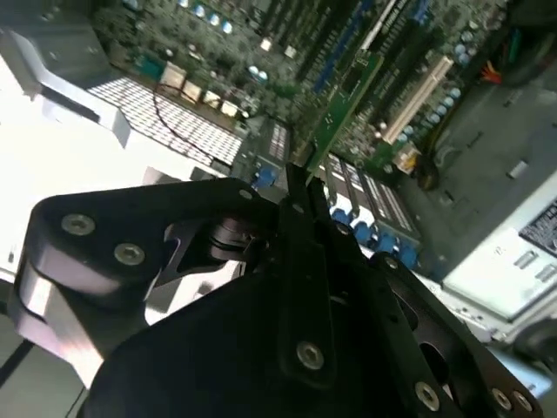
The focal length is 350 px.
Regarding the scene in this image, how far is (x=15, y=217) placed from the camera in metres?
0.436

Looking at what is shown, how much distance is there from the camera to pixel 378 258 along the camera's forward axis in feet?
0.388

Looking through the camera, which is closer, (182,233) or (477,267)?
(182,233)

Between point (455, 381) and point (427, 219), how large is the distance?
213 mm

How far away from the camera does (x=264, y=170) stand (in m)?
0.240

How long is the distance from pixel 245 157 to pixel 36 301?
22.1cm

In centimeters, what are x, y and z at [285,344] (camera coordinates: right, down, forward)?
(0.1, 2.5, 6.3)

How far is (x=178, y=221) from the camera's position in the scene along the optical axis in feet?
0.288

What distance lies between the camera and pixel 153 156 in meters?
0.201

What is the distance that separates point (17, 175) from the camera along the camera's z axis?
406 millimetres

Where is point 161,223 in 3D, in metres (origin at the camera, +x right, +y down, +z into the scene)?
(-0.028, 0.004, 0.084)

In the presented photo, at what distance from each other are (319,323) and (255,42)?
29.0 centimetres

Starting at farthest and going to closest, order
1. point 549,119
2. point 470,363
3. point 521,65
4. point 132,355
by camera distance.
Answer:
point 521,65 → point 549,119 → point 470,363 → point 132,355

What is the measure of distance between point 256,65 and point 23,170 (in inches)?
12.06

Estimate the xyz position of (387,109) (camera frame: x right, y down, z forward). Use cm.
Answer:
(10.4, -9.2, 32.4)

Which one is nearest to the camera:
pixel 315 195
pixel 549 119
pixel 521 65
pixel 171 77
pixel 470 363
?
pixel 470 363

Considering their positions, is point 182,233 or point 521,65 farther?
point 521,65

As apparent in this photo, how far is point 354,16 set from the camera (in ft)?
0.954

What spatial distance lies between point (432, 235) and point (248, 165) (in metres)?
0.153

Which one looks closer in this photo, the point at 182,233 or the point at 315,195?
the point at 182,233

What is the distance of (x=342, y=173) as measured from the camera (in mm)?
315

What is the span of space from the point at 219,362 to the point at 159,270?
0.023 meters

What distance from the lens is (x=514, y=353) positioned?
0.495 m
